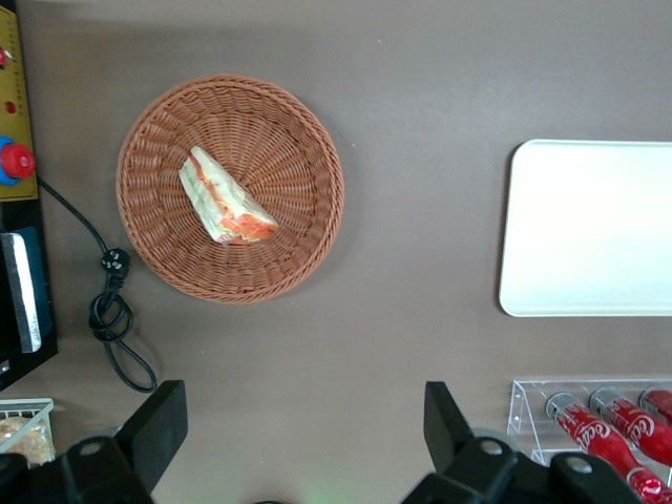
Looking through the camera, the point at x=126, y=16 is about 526 millimeters away.
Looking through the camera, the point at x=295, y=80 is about 552 millimeters away.
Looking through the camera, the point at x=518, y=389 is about 665 millimeters away.
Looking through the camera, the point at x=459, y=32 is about 551 millimeters away.
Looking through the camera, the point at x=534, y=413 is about 676 millimeters away.
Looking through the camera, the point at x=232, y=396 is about 641 millimeters away.
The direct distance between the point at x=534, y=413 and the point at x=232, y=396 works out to 498 millimeters.
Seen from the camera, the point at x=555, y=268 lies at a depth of 626 millimeters.
